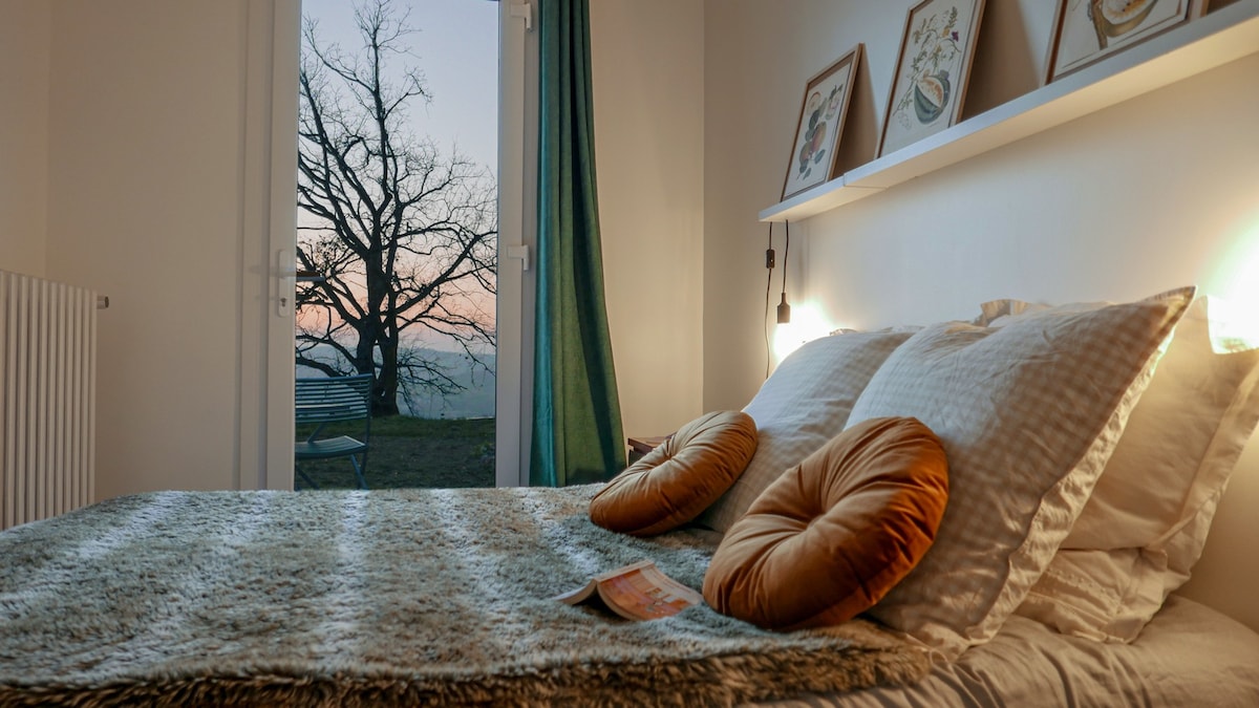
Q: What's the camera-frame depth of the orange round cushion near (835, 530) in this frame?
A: 1387 mm
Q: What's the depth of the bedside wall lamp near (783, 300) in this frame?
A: 2950 mm
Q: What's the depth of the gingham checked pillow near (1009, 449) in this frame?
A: 1436 mm
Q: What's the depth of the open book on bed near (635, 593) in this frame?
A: 1528 mm
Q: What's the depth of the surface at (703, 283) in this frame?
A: 3733 mm
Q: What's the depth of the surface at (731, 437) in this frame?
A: 1962 mm
